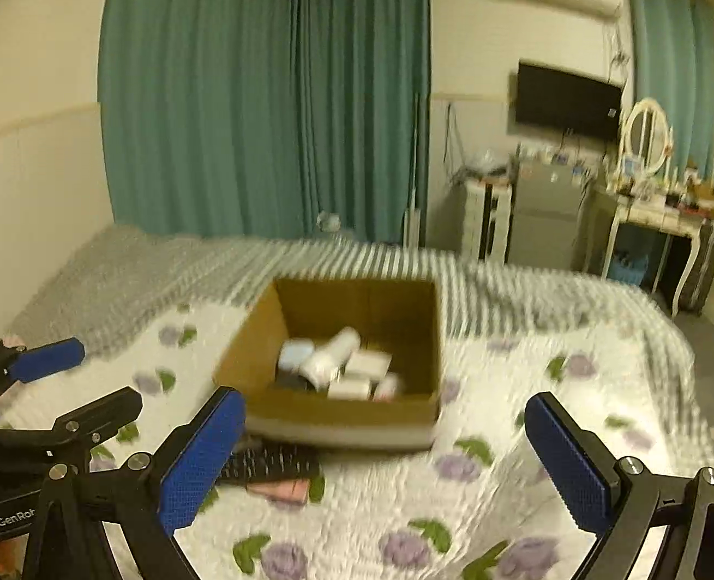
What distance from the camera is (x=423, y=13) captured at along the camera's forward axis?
1.59 metres

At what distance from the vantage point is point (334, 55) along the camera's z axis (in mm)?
1909

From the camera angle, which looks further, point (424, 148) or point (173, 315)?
point (424, 148)

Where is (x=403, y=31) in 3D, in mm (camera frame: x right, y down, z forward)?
(264, -1690, 1709)

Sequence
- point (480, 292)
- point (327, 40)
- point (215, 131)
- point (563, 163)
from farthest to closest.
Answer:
1. point (327, 40)
2. point (563, 163)
3. point (215, 131)
4. point (480, 292)

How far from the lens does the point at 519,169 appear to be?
156.3 cm

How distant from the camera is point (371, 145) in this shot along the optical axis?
2.14 metres

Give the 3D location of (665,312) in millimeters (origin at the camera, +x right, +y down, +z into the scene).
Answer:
(2028, 146, 1526)

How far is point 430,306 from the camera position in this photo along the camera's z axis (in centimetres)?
42.4

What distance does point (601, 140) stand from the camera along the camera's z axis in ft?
5.13

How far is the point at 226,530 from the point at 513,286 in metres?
0.58

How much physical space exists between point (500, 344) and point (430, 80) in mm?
2002

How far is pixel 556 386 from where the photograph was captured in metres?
0.37

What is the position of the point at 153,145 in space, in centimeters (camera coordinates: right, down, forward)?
(-82.1, -56.9, 106.8)

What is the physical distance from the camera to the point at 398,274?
0.60m

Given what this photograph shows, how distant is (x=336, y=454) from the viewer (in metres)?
0.34

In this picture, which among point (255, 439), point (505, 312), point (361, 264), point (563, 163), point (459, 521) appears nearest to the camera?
point (459, 521)

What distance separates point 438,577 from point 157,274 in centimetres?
70.5

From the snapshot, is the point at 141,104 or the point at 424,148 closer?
the point at 141,104

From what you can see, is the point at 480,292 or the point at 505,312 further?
the point at 480,292

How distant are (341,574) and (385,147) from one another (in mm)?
2272

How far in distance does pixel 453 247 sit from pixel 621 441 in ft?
6.97

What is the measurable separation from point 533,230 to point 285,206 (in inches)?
61.90
